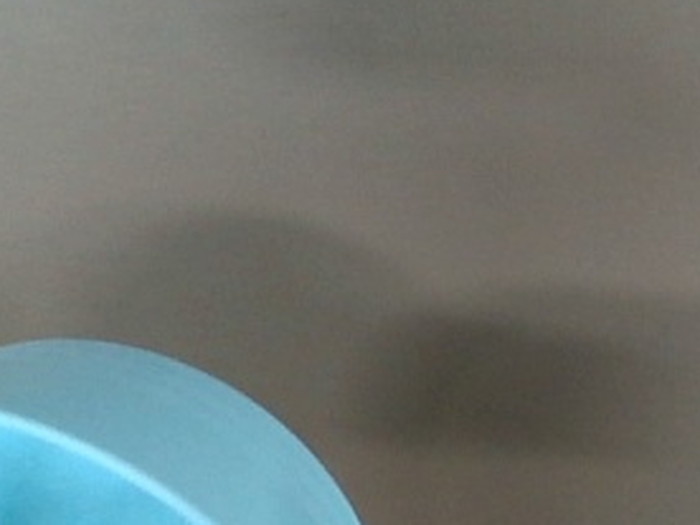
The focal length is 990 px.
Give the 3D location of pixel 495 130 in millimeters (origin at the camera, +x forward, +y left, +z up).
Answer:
(230, -34, 31)

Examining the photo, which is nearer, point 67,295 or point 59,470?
point 59,470

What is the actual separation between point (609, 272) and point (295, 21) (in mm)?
96

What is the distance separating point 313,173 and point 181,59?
4.4 centimetres

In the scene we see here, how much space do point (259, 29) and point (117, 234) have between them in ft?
0.238

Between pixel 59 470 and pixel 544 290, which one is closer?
pixel 59 470

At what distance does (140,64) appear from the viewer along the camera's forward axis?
26.2 centimetres

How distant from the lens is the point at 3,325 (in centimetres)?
30.4

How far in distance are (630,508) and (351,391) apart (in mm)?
79

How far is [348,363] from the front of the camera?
263 millimetres

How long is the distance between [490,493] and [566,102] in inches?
4.11

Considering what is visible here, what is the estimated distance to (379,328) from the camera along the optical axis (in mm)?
256

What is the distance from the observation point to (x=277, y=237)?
0.854 ft

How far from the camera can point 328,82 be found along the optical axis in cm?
24.3

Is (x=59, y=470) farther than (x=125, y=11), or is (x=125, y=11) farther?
(x=125, y=11)

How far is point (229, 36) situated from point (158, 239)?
60 millimetres

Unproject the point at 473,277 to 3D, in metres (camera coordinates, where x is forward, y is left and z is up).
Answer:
(0.242, -0.031, -0.004)

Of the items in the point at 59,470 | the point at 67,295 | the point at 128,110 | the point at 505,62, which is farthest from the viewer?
the point at 67,295

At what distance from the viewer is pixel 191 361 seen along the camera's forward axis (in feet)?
0.924

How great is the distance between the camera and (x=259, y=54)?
248 millimetres

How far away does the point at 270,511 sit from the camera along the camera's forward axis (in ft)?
0.441

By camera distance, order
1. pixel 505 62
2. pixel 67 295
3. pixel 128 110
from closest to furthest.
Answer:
pixel 505 62 → pixel 128 110 → pixel 67 295

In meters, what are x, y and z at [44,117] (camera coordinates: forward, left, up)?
(0.278, 0.082, 0.039)
